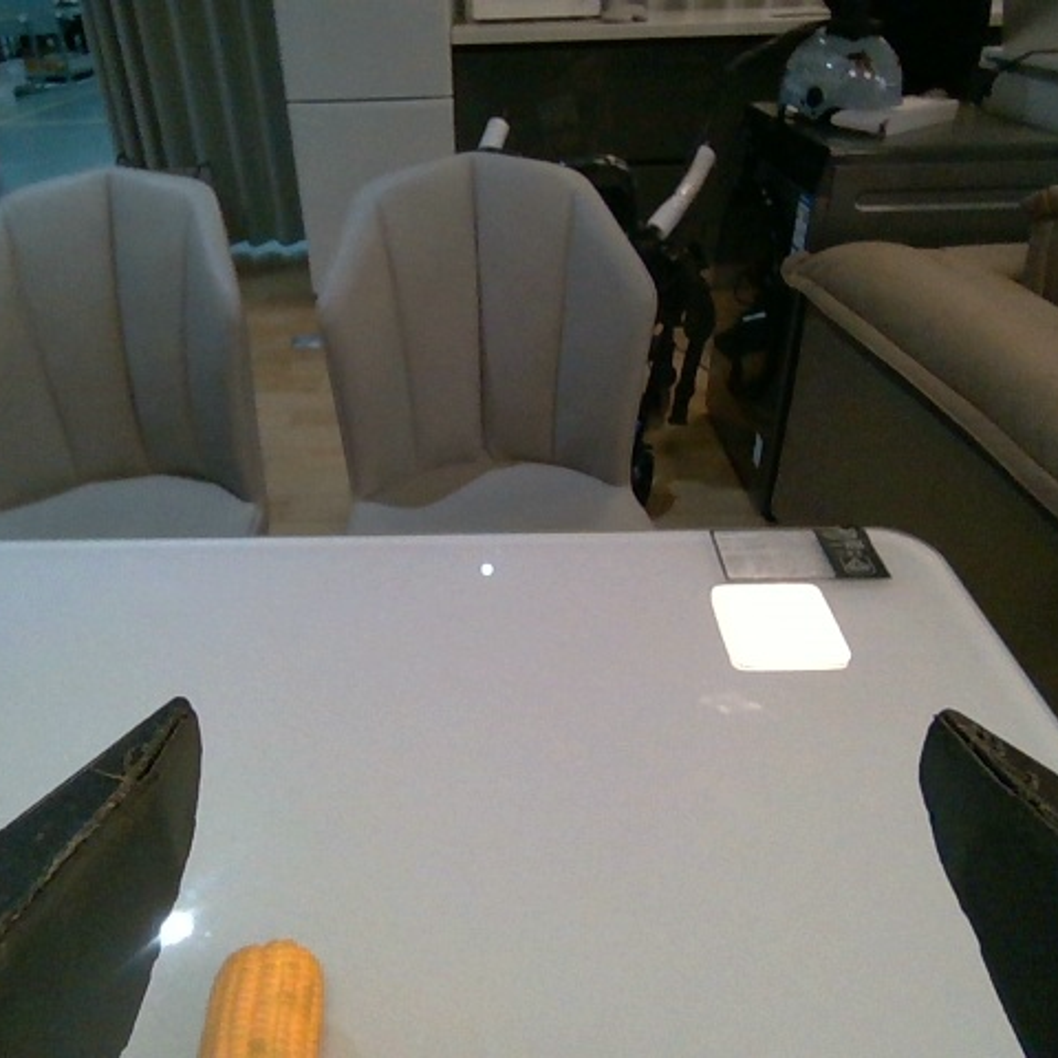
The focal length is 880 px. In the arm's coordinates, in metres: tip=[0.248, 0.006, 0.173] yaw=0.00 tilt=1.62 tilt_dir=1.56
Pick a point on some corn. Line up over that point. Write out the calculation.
Corn: pixel (270, 990)
Where the gripper would land: below the picture
Error right in the picture ≈ -0.110 m
Error up in the picture ≈ 0.167 m
Picture right, in the arm's axes = (cos(yaw), sin(yaw)) = (cos(0.00), sin(0.00)) = (1.000, 0.000)
Picture up, in the arm's axes = (-sin(yaw), cos(yaw)) = (0.000, 1.000)
Move = error right × picture right + error up × picture up = -0.110 × (1.000, 0.000) + 0.167 × (0.000, 1.000) = (-0.110, 0.167) m
Target = tip + move = (0.248, 0.006) + (-0.110, 0.167) = (0.138, 0.173) m
Length of the move = √((-0.110)² + 0.167²) = 0.200 m
Lined up before moving (within 0.02 m)? 0.200 ≥ 0.02, so no
